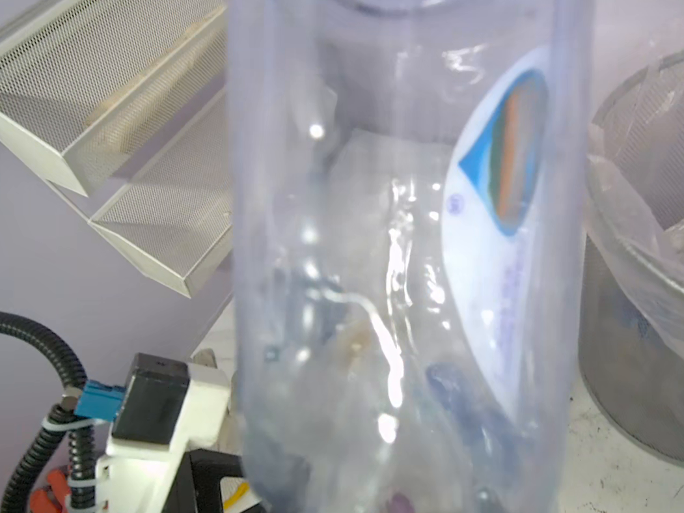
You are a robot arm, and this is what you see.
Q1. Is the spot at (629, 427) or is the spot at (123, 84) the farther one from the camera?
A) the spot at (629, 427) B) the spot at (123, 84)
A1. B

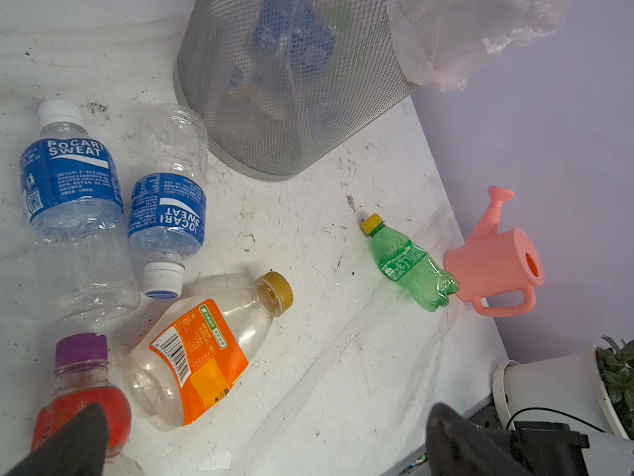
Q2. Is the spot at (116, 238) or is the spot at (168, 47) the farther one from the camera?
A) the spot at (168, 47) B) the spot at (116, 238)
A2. A

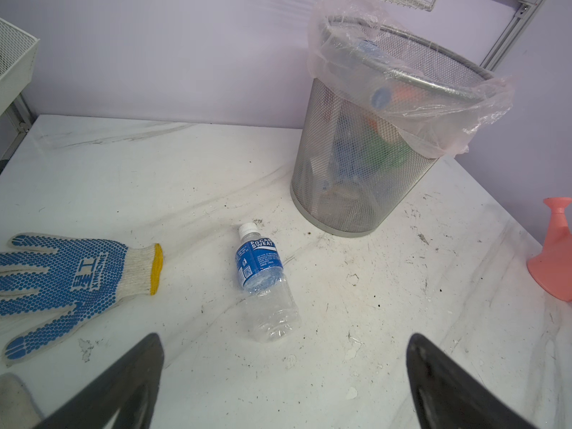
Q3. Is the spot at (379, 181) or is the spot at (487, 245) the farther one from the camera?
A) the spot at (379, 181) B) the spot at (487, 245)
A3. B

